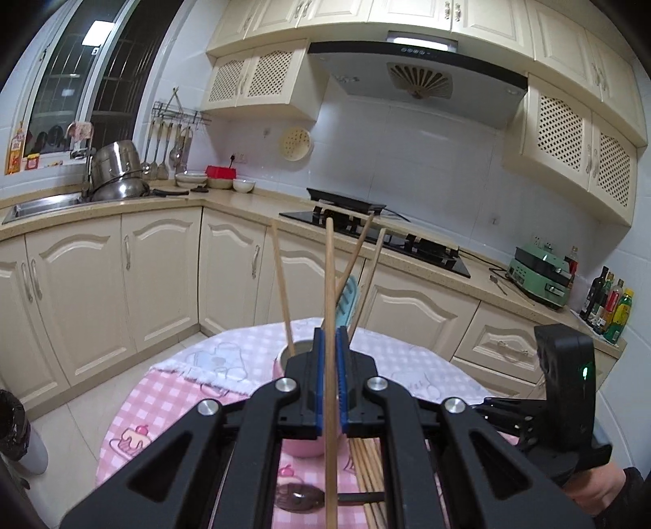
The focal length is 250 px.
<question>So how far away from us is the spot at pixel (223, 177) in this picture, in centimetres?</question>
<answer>150.4cm</answer>
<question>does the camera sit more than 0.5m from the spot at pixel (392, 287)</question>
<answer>Yes</answer>
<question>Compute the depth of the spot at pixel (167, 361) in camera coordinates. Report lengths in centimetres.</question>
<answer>27.3cm</answer>
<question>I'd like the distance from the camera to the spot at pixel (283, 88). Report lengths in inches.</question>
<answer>40.3in</answer>
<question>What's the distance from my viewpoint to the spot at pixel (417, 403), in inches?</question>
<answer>2.9in</answer>
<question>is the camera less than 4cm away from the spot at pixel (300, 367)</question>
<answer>No</answer>
